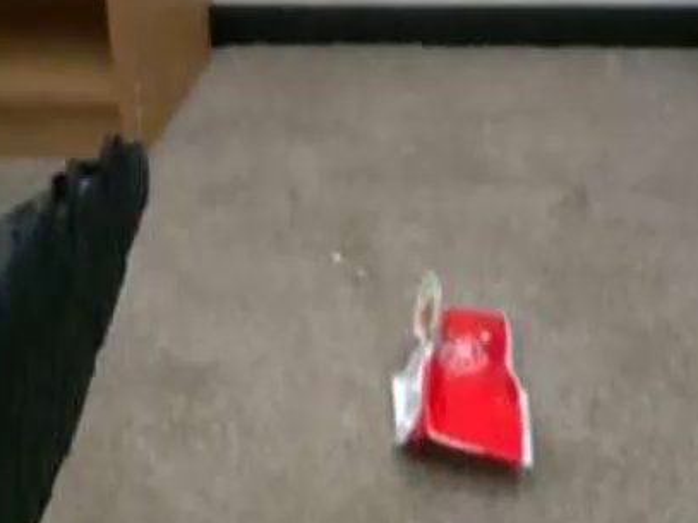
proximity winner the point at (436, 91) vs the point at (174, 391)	The point at (174, 391)
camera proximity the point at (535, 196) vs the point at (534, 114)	The point at (535, 196)
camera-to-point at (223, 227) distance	85.4 cm
